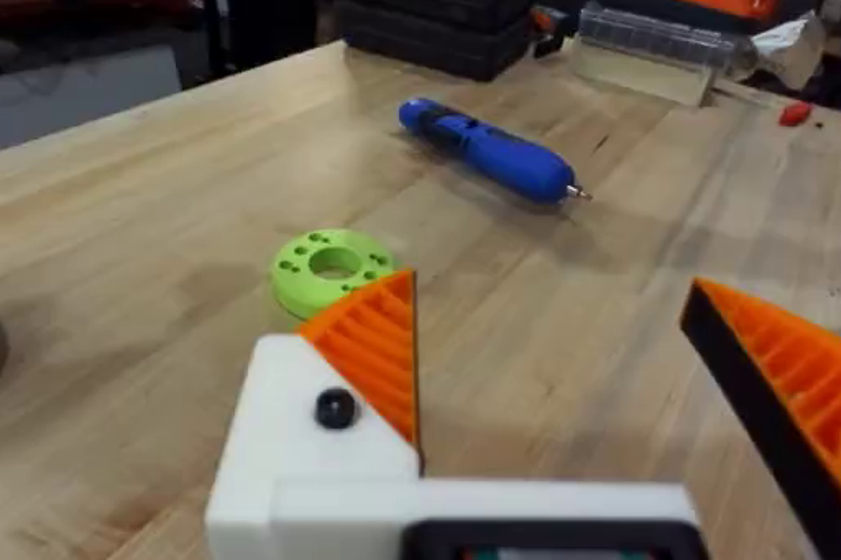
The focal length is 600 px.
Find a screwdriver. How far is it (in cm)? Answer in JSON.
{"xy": [508, 158], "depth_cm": 55.0}
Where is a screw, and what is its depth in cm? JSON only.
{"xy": [337, 403], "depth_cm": 14.1}
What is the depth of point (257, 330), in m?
0.396
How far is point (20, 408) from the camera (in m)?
0.335
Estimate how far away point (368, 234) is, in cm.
49.7
